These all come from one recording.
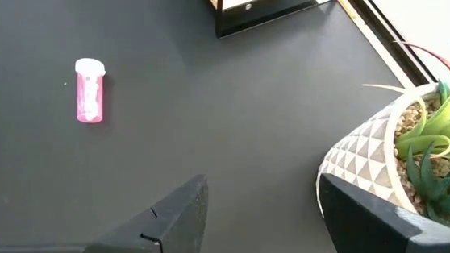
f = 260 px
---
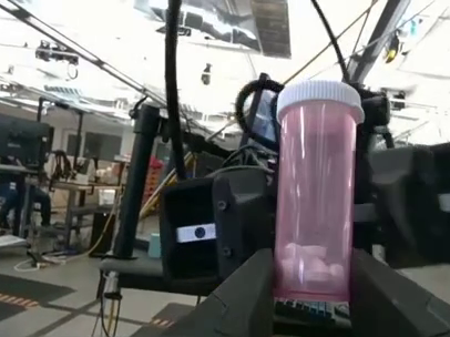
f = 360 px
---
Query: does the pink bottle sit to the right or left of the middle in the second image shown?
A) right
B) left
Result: A
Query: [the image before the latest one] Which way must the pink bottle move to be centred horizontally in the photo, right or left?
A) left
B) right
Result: B
